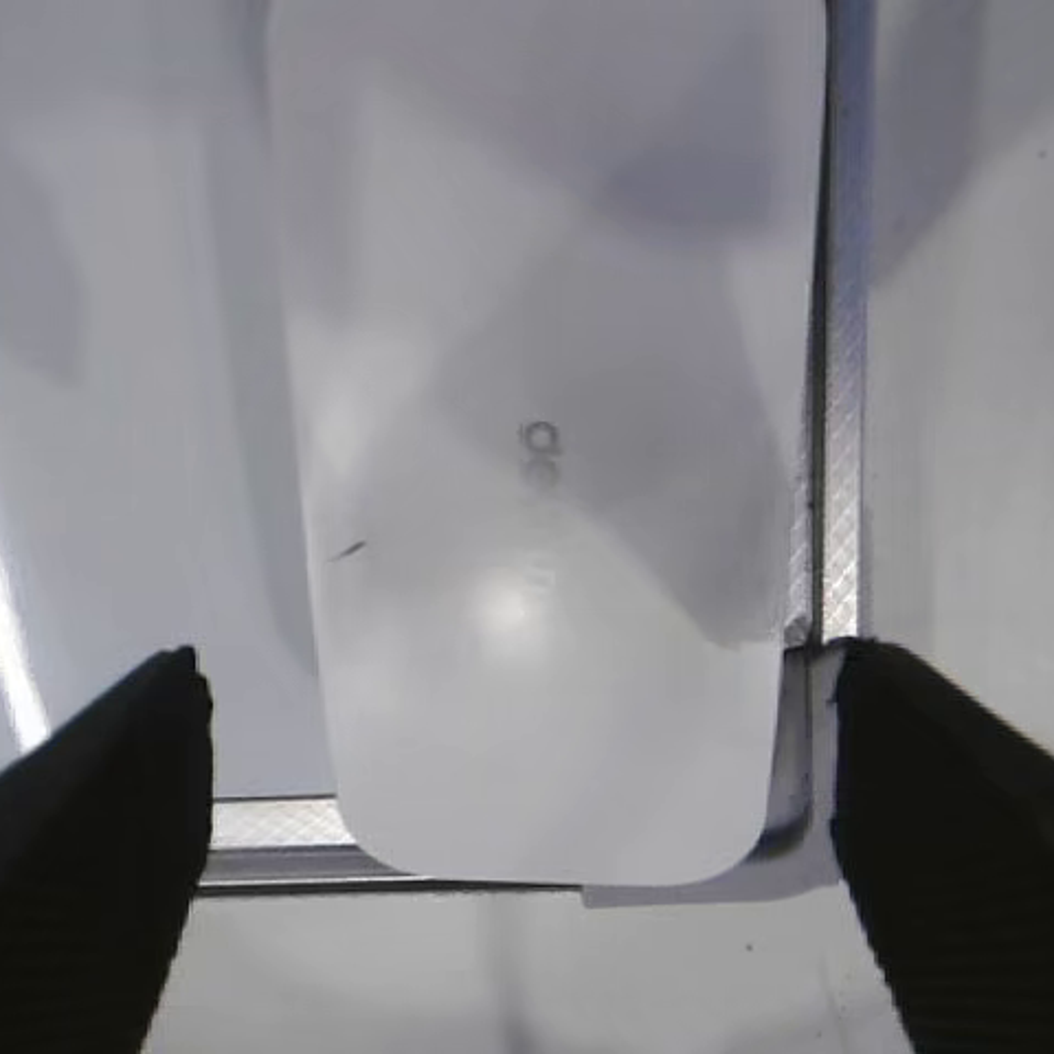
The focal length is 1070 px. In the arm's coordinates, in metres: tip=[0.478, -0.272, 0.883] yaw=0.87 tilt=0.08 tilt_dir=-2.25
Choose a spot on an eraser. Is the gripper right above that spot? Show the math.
Eraser: at (545, 440)
Spot straight below the gripper: (528, 592)
Offset right in the image ≈ 0.002 m
Offset up in the image ≈ 0.023 m
Image right, in the arm's axes = (cos(yaw), sin(yaw)) = (cos(0.87), sin(0.87)) = (0.645, 0.764)
Image up, in the arm's axes = (-sin(yaw), cos(yaw)) = (-0.764, 0.645)
Move = offset right × image right + offset up × image up = 0.002 × (0.645, 0.764) + 0.023 × (-0.764, 0.645) = (-0.016, 0.016) m
New position = tip + move = (0.478, -0.272) + (-0.016, 0.016) = (0.462, -0.256) m
Length of the move = √((-0.016)² + 0.016²) = 0.023 m
Lined up (within 0.02 m)? 0.023 ≥ 0.02, so no
